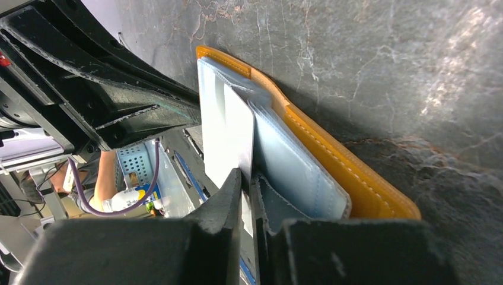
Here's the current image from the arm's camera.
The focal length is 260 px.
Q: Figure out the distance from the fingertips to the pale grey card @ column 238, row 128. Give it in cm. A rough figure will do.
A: 3
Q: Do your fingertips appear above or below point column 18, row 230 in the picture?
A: above
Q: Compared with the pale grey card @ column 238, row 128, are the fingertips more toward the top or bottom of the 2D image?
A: bottom
